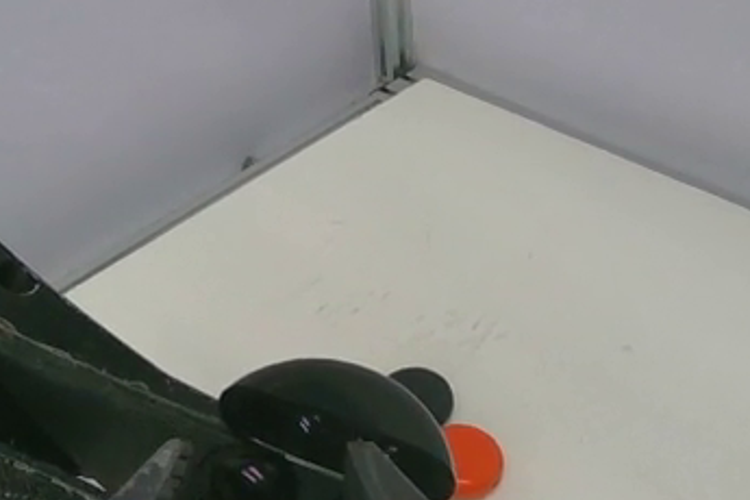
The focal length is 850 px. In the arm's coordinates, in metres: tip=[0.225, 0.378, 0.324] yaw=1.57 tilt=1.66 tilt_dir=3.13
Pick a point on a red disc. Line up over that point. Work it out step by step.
Red disc: at (481, 464)
Where the gripper would land: (277, 486)
Gap right in the picture: about 0.076 m
Gap up in the picture: about 0.207 m
Picture right, in the arm's axes = (cos(yaw), sin(yaw)) = (cos(1.57), sin(1.57)) = (0.001, 1.000)
Picture up, in the arm's axes = (-sin(yaw), cos(yaw)) = (-1.000, 0.001)
Move = gap right * picture right + gap up * picture up = 0.076 * (0.001, 1.000) + 0.207 * (-1.000, 0.001) = (-0.207, 0.076) m
Goal = tip + move = (0.225, 0.378) + (-0.207, 0.076) = (0.018, 0.454) m
Distance to move = sqrt((-0.207)^2 + 0.076^2) = 0.221 m
Lined up to begin with (within 0.02 m)? 0.221 >= 0.02, so no
